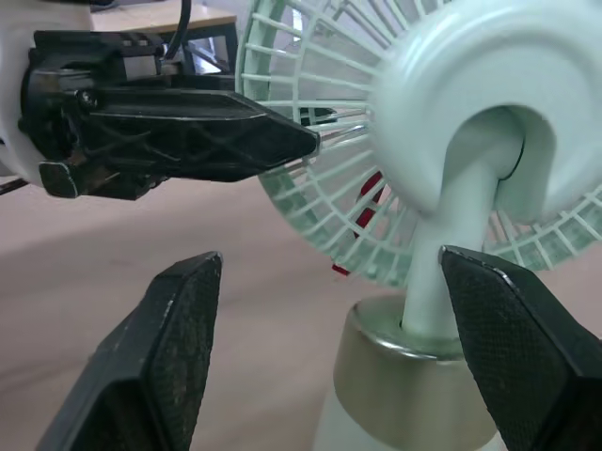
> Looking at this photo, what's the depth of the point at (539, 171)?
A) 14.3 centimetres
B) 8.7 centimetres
B) 8.7 centimetres
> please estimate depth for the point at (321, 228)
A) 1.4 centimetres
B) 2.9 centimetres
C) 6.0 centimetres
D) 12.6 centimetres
D) 12.6 centimetres
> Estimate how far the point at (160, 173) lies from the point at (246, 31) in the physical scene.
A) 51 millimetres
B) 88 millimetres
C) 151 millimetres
A) 51 millimetres
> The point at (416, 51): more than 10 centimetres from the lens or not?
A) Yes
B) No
B) No
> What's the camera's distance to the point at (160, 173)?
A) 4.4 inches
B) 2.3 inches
A) 4.4 inches
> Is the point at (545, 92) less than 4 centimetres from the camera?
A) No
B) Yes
A) No
